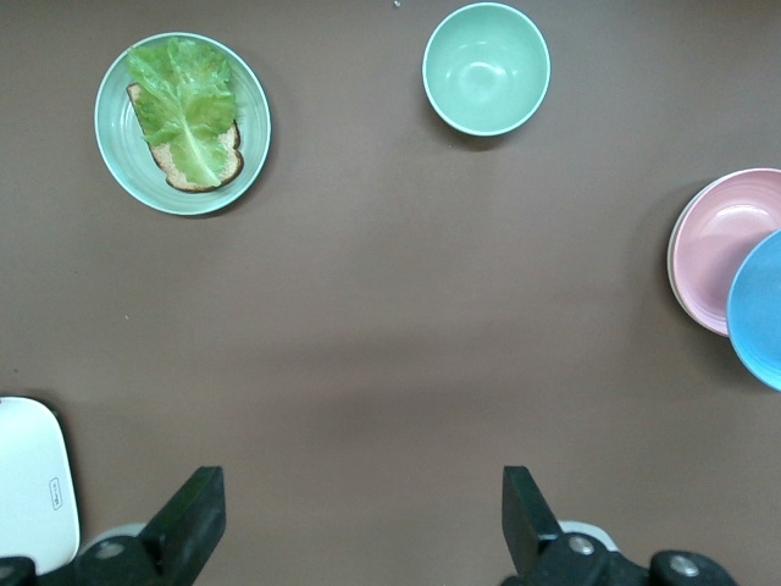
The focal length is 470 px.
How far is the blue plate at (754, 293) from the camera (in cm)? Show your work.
Physical span ~ 13.2 cm
Edge pixels: (754, 248), (754, 375)
Apparent span = 375 - 248 = 127 px
Distance = focal length * physical span / apparent span = 470 * 13.2 / 127 = 48.9 cm
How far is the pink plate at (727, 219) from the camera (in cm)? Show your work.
Physical span ~ 17.4 cm
Edge pixels: (686, 310), (757, 168)
Apparent span = sqrt((757 - 686)**2 + (310 - 168)**2) = 159 px
Distance = focal length * physical span / apparent span = 470 * 17.4 / 159 = 51.4 cm
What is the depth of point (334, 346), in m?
0.584
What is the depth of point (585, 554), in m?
0.100
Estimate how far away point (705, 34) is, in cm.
53.6
